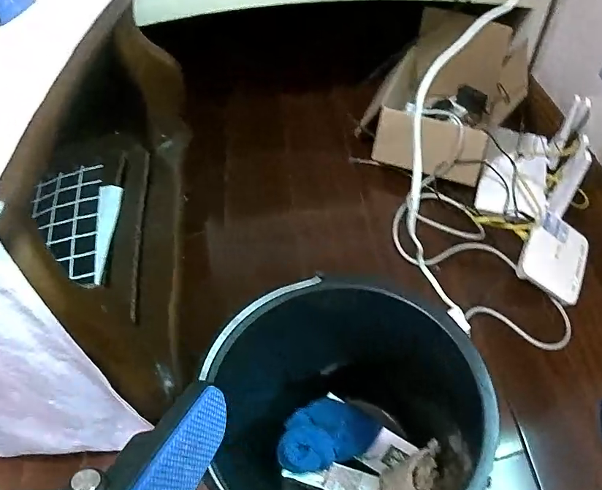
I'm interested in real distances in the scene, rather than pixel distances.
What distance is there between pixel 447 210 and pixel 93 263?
58.1cm

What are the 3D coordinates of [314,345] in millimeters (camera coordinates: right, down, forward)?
(12, 105, 466)

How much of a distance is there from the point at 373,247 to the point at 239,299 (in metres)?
0.23

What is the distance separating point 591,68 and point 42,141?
868mm

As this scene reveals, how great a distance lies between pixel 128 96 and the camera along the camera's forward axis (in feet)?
2.28

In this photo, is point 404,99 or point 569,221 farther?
point 404,99

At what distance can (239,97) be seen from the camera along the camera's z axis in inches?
38.48

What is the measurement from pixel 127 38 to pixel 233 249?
0.37 metres

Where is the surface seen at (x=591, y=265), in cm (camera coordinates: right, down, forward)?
(49.6, 3.5, 65.8)

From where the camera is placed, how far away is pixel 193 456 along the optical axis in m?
0.10

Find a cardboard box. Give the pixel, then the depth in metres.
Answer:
[444, 132], 0.726 metres

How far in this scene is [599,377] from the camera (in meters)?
0.54

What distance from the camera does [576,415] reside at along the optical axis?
51.4 centimetres

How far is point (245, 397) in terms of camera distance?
42.6cm

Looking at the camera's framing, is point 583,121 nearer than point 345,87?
Yes

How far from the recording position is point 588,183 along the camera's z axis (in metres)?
0.73

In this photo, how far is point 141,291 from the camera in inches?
22.98

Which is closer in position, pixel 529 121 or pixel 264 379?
pixel 264 379
